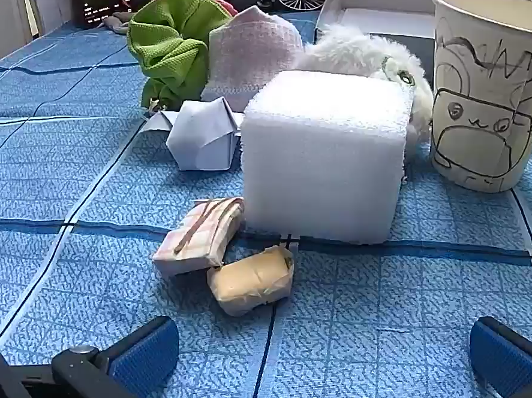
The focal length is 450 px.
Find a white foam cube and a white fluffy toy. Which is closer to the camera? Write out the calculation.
White foam cube: at (324, 139), depth ≈ 15.8 cm
White fluffy toy: at (348, 52), depth ≈ 22.5 cm
Comparison: 15.8 < 22.5
Closer to the camera: white foam cube
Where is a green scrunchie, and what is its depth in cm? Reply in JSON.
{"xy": [168, 36], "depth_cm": 24.2}
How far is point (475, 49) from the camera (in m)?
0.173
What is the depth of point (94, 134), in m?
0.255
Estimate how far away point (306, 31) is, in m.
0.401
